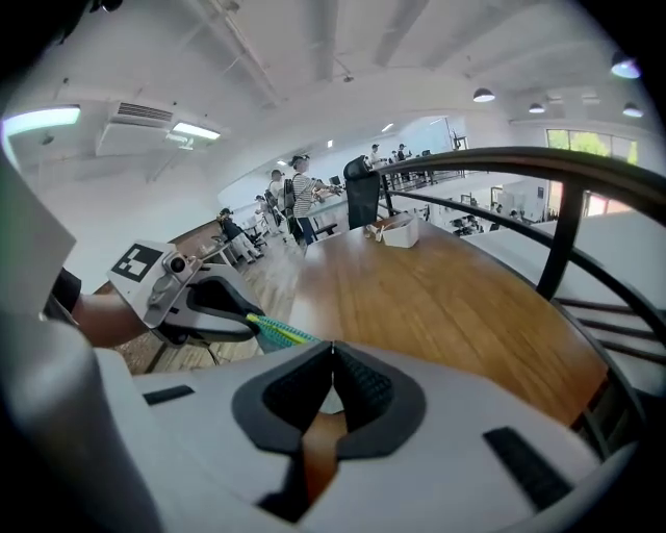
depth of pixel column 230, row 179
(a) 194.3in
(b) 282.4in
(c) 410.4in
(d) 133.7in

(d) 133.7in

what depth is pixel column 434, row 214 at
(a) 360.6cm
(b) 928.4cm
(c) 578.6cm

(a) 360.6cm

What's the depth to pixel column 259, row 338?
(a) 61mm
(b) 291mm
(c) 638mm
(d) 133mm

(d) 133mm

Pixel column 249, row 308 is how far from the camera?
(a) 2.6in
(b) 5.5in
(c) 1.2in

(b) 5.5in

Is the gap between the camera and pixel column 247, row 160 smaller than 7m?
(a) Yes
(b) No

(a) Yes

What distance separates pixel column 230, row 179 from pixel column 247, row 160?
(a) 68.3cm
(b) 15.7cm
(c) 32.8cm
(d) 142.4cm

(a) 68.3cm

